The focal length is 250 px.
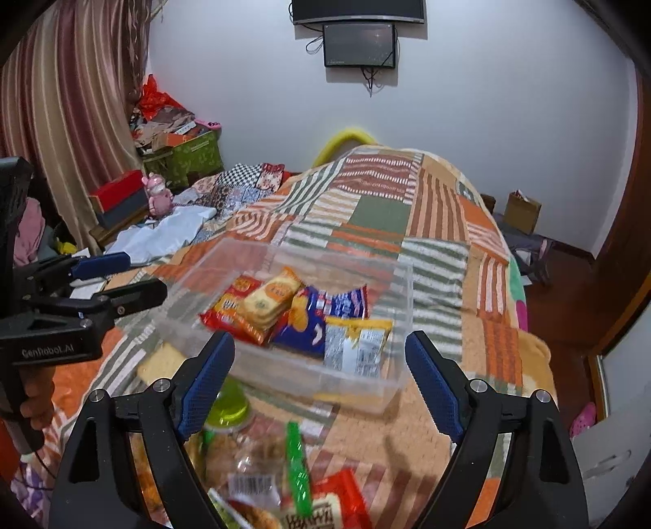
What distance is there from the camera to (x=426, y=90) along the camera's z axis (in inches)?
41.23

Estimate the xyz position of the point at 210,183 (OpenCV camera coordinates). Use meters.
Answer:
(-0.519, -0.419, 1.092)

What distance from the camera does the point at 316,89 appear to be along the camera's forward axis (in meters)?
1.239

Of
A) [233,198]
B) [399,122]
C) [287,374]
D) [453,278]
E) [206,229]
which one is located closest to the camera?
[287,374]

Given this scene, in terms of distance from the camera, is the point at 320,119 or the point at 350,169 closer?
the point at 350,169

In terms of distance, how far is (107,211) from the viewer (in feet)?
2.701

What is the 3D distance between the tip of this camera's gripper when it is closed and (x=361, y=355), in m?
0.109

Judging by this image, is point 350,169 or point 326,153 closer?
point 350,169

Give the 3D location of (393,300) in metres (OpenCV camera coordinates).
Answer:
(0.101, 0.040, 0.327)

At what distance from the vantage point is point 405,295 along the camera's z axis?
0.259m

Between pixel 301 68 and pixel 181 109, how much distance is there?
105.2 cm

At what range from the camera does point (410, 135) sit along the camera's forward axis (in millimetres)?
1271

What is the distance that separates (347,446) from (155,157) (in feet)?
5.974

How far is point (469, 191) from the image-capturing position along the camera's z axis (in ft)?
2.071

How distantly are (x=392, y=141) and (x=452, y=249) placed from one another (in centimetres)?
122.0

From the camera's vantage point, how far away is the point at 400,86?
1.088m

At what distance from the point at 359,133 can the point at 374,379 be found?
4.923ft

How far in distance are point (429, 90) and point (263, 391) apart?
5.084ft

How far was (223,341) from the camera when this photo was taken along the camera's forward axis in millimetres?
101

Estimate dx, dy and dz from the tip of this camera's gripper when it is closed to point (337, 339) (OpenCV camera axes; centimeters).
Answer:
(1.7, 2.9, 10.3)

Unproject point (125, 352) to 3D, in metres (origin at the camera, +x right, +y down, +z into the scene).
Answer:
(-0.271, 0.116, 0.264)

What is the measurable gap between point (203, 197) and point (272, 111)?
81.4cm

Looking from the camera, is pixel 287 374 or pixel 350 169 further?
pixel 350 169

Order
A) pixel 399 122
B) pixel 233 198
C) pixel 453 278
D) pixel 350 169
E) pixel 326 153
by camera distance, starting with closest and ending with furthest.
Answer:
pixel 453 278
pixel 350 169
pixel 233 198
pixel 399 122
pixel 326 153

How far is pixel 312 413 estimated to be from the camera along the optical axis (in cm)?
21.8

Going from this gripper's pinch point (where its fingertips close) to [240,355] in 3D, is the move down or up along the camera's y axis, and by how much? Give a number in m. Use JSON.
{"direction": "down", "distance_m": 0.040}

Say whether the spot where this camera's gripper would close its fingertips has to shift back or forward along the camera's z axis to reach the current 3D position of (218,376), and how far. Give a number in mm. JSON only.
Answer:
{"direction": "back", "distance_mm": 38}
